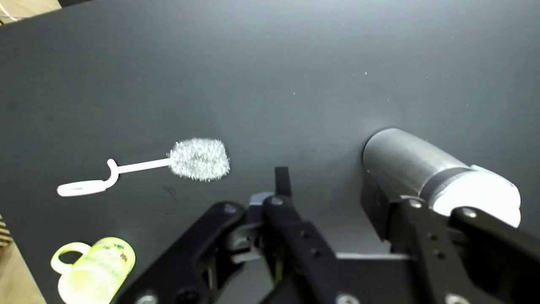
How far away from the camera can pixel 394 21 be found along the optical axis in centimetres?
48.9

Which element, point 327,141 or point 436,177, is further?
point 327,141

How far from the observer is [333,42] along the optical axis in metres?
0.496

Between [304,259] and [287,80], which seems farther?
[287,80]

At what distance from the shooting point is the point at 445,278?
7.6 cm

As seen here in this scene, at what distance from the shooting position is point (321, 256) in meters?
0.087

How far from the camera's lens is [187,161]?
498 millimetres

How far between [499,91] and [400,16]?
0.710 ft

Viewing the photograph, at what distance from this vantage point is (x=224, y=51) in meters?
0.497

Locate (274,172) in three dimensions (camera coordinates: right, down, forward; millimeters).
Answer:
(4, 34, 555)

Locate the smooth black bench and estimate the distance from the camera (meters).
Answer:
(323,156), 0.548 meters

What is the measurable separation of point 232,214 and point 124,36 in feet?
1.574

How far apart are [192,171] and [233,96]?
5.53 inches

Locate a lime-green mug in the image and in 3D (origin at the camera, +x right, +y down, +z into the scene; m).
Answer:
(99, 270), at (-0.282, 0.191, 0.507)

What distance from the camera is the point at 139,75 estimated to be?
1.656 feet

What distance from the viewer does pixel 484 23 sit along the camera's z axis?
0.492 meters

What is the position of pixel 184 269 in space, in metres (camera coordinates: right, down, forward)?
(-0.025, 0.033, 0.087)

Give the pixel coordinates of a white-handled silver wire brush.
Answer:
[198,160]

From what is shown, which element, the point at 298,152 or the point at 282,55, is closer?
the point at 282,55

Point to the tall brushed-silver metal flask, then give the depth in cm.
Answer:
[409, 158], 40.5 cm

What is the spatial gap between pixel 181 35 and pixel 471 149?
531mm
